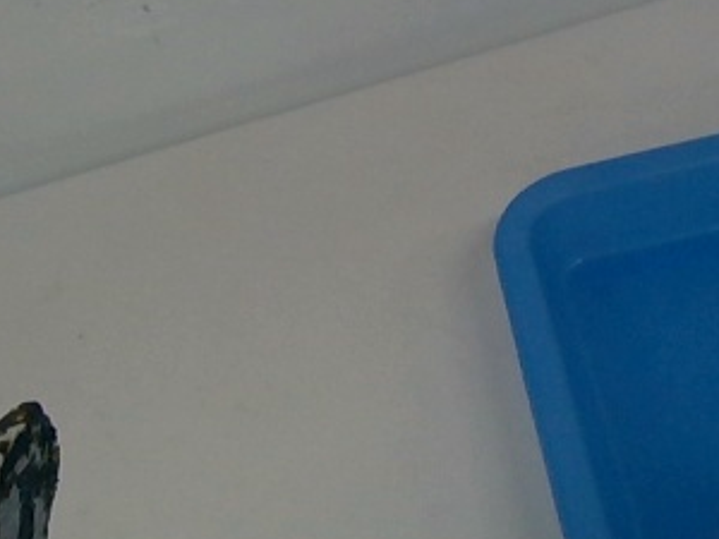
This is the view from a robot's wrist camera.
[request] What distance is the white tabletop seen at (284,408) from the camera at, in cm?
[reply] 37.4 cm
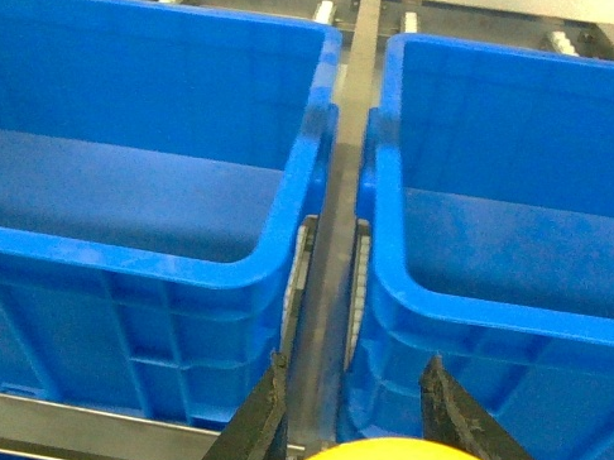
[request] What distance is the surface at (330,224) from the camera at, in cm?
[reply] 47.3 cm
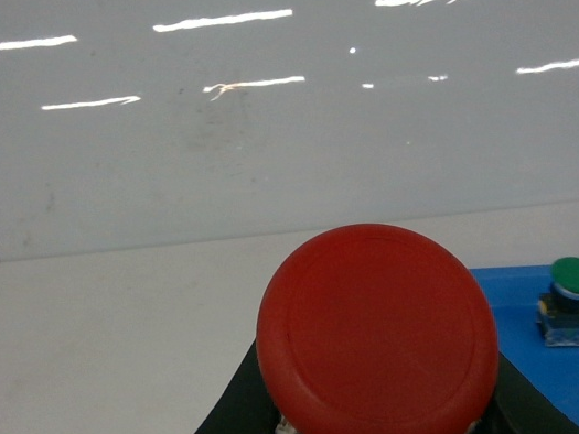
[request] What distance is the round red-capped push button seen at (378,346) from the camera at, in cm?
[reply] 6.3 cm
